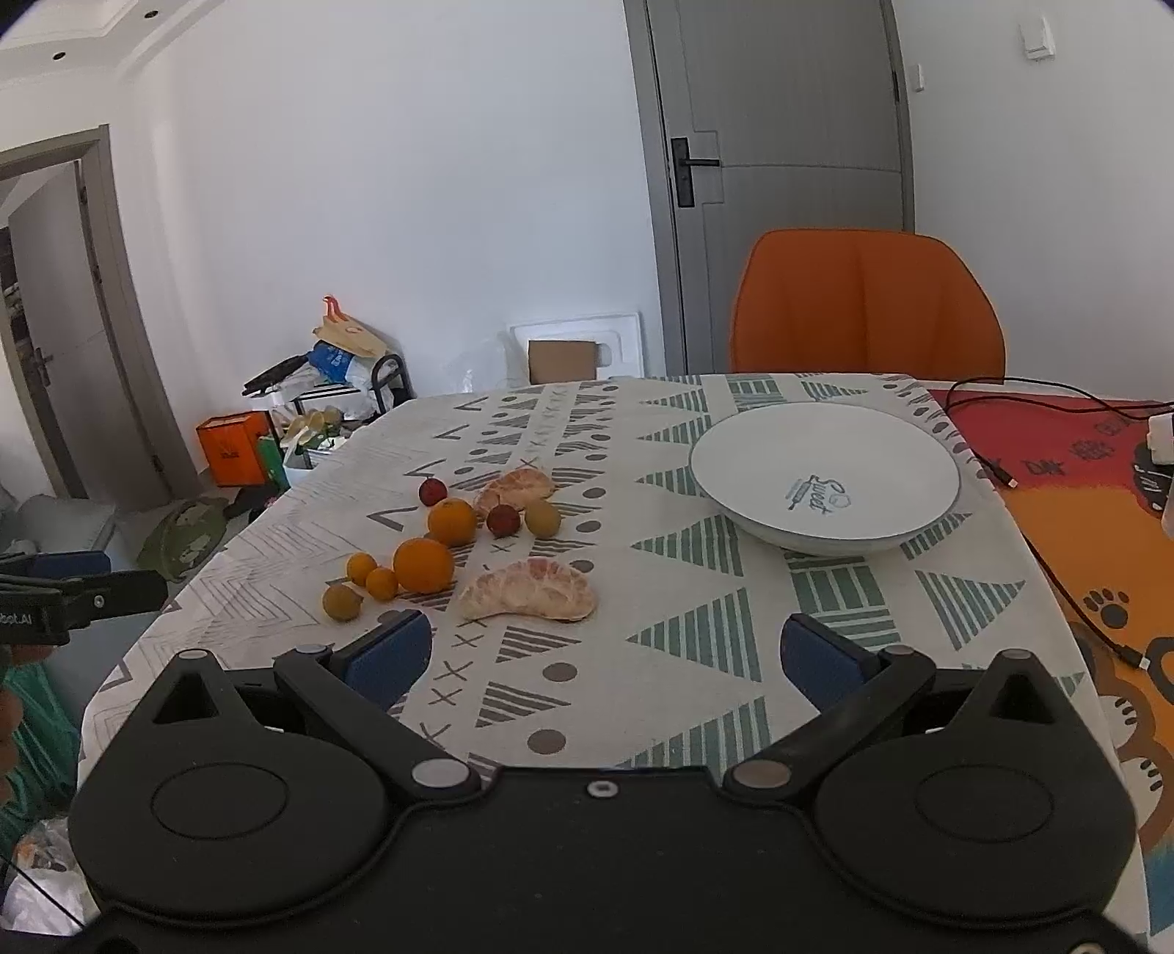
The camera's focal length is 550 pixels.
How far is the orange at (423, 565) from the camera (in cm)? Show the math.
Real span ≈ 3.8 cm
Endpoints: (423, 538), (423, 594)
Apparent span = 594 - 538 = 56 px
Distance from the camera = focal length * real span / apparent span = 550 * 3.8 / 56 = 37.3 cm
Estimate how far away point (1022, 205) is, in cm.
81.7
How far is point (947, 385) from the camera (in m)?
0.578
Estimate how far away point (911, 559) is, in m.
0.326
